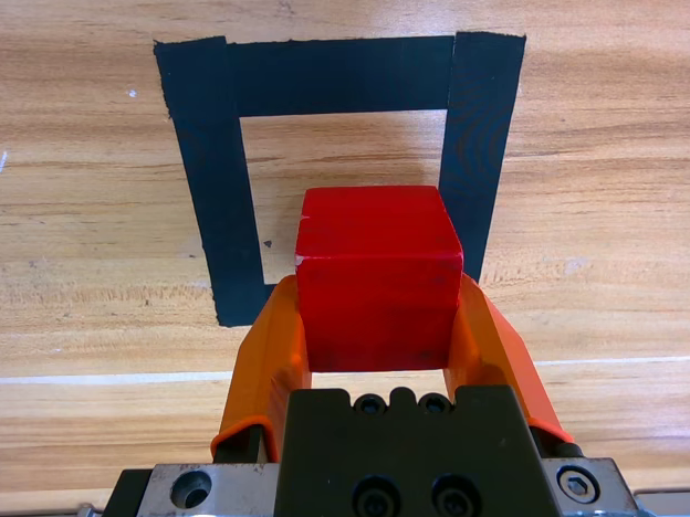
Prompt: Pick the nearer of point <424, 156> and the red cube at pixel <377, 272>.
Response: The red cube at pixel <377, 272>

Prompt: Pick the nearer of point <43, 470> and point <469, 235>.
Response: Point <469, 235>

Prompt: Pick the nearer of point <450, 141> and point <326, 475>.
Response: Point <326, 475>

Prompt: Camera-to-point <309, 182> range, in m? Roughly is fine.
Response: ~0.14 m

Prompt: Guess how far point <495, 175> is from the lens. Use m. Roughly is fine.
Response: ~0.14 m

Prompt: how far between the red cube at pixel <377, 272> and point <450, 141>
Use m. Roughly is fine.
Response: ~0.06 m

